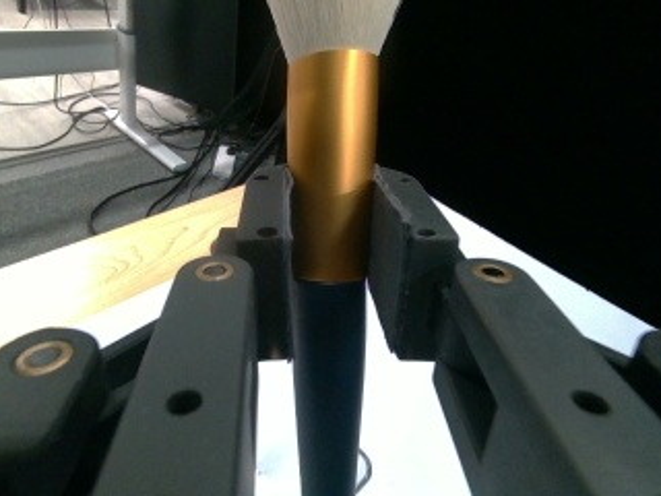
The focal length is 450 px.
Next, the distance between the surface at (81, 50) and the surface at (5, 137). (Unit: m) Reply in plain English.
The 3D distance between the surface at (81, 50) and the surface at (5, 137) comes to 0.43 m.
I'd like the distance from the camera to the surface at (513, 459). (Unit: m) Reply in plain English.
Relative to the camera, the surface at (513, 459) sits at a depth of 0.06 m.
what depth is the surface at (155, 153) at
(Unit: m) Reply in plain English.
The distance from the camera to the surface at (155, 153) is 1.72 m.
